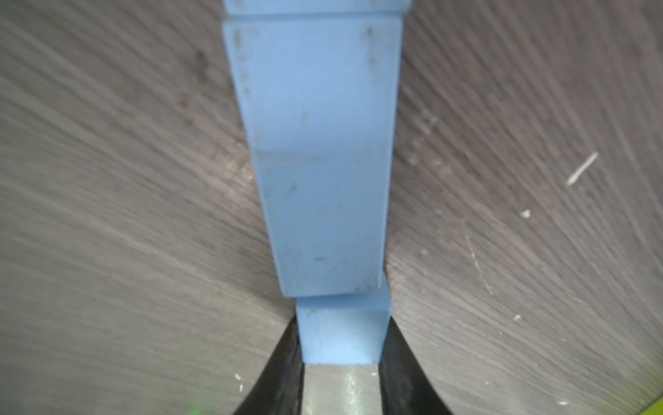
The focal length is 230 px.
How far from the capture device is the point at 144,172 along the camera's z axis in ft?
0.202

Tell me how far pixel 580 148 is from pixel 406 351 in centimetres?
7.6

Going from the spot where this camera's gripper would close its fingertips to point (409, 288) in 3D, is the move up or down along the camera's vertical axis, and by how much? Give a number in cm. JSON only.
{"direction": "up", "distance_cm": 1.9}

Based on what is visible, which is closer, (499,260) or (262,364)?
(499,260)

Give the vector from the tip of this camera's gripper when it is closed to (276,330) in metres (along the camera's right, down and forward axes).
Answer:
(-0.026, 0.001, 0.002)

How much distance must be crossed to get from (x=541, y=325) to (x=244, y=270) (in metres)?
0.133

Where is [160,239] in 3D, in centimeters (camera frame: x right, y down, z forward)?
(-5.5, 1.2, 7.2)

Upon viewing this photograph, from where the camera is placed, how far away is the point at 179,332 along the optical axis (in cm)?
9.5

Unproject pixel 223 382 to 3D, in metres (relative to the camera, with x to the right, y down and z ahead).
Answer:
(-0.056, 0.085, 0.115)

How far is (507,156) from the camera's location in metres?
0.065

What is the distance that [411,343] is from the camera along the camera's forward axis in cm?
10.8

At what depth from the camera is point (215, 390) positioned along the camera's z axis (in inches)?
4.65

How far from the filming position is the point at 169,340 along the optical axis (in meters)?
0.097

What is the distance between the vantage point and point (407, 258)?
0.082m

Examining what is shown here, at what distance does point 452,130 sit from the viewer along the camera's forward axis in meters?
0.061

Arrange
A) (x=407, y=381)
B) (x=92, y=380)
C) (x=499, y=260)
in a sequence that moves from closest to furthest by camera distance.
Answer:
1. (x=407, y=381)
2. (x=499, y=260)
3. (x=92, y=380)

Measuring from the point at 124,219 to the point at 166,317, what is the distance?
0.142 feet

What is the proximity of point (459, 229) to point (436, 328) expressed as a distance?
0.052 m

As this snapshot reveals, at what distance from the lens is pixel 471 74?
0.055 meters

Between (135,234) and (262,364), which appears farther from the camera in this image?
(262,364)

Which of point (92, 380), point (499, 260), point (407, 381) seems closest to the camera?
point (407, 381)

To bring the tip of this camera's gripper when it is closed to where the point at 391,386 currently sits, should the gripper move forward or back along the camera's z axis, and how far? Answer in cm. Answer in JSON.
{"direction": "back", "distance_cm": 2.1}

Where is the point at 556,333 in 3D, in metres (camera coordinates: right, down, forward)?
(0.105, 0.060, 0.111)

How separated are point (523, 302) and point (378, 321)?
0.230 feet

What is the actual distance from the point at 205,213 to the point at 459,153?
0.074 m

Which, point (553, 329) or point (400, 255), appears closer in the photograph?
point (400, 255)

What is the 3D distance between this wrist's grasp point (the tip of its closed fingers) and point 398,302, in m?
0.027
